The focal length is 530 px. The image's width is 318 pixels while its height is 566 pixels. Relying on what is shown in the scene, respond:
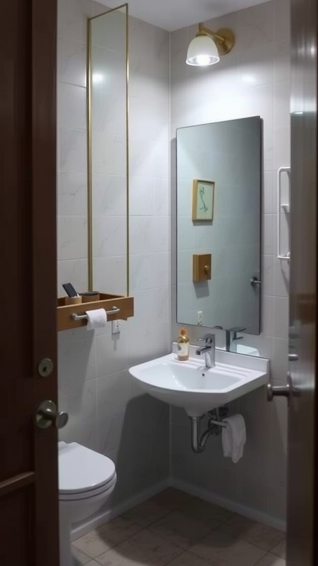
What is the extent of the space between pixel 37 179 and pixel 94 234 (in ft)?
3.76

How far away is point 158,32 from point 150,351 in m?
1.77

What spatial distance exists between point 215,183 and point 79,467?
1.59m

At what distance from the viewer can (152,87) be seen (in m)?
2.91

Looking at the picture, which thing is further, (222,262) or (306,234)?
(222,262)

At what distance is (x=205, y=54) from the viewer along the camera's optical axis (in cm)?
252

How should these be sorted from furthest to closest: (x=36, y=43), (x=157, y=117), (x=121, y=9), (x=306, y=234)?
1. (x=157, y=117)
2. (x=121, y=9)
3. (x=36, y=43)
4. (x=306, y=234)

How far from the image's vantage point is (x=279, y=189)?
2557 millimetres

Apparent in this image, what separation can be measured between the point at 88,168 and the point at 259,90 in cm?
94

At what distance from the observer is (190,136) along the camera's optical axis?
2.95 meters

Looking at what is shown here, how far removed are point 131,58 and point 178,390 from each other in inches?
67.6

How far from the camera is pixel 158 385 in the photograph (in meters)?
2.54

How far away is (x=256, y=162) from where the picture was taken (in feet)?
8.79

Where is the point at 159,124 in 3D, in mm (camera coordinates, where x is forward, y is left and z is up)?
(2980, -5, 891)

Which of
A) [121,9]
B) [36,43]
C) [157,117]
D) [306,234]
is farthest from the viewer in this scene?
[157,117]

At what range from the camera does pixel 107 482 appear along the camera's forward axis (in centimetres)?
218

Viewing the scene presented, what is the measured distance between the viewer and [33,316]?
1493 millimetres

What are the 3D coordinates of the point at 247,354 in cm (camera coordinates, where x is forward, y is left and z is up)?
(279, -46, -38)

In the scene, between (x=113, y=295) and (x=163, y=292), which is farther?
(x=163, y=292)

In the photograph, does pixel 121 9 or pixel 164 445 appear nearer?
pixel 121 9

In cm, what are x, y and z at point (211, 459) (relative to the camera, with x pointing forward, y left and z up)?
(301, -30, -100)

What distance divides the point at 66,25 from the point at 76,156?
59cm

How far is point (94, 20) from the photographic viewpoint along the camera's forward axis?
253 cm
